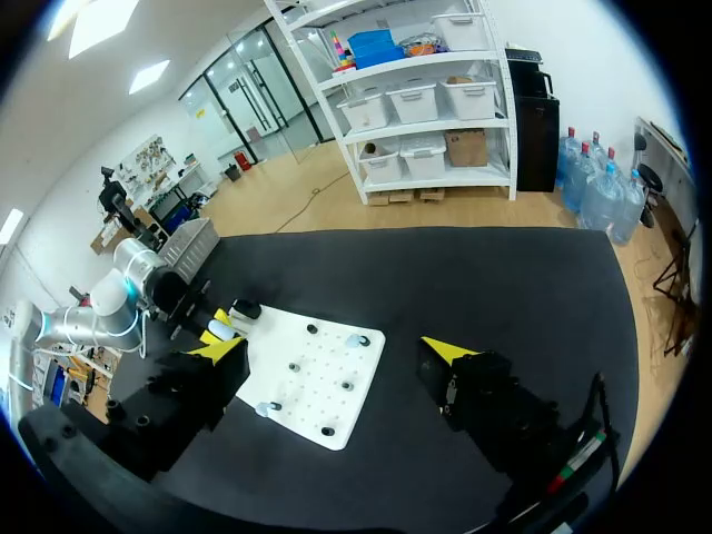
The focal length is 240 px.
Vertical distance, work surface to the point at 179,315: 8.8 centimetres.
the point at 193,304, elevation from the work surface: 7.7 centimetres.
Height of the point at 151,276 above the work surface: 16.9 centimetres.
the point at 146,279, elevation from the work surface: 17.2 centimetres.
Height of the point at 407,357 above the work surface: 0.0 centimetres.
